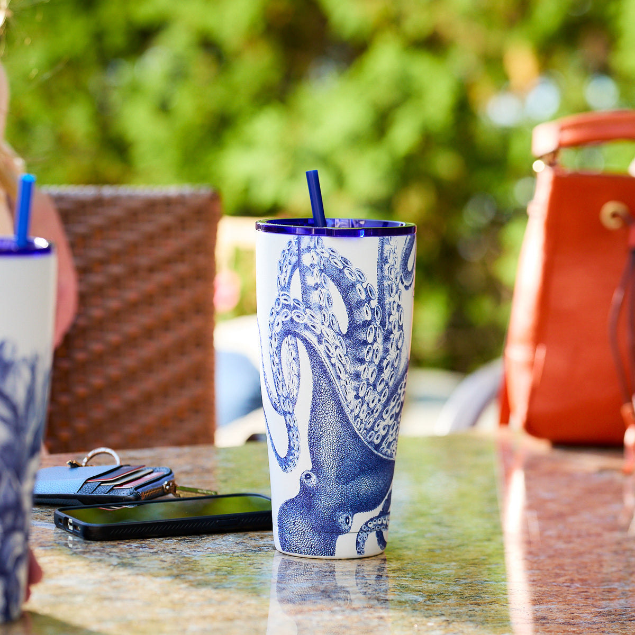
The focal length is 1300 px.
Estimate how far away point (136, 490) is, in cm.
90.2
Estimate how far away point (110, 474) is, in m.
0.927
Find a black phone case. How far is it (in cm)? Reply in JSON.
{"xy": [164, 524], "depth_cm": 84.3}
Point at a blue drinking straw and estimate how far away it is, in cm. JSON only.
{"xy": [23, 209], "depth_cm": 67.2}
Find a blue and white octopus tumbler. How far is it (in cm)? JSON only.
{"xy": [332, 375], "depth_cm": 78.9}
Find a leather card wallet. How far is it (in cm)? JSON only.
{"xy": [100, 483], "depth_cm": 90.6}
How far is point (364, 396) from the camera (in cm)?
79.4
